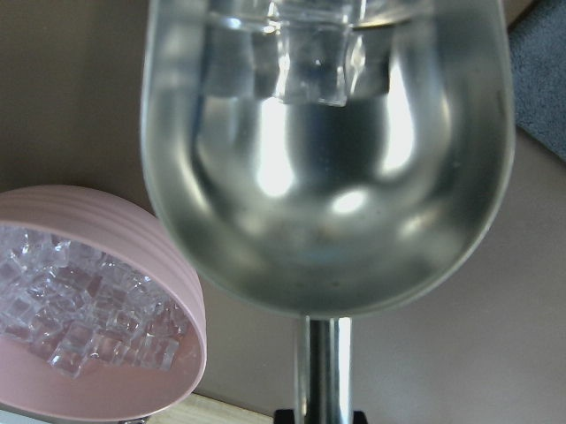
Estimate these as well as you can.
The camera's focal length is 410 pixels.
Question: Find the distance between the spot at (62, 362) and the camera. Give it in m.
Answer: Approx. 0.340 m.

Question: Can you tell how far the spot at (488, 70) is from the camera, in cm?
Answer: Approx. 16.6 cm.

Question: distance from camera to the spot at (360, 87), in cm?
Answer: Approx. 13.6 cm.

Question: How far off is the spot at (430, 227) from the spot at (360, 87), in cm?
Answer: Approx. 5.1 cm.

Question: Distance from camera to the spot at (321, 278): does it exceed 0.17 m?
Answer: No.

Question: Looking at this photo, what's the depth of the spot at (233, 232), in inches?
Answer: Approx. 4.6 in.

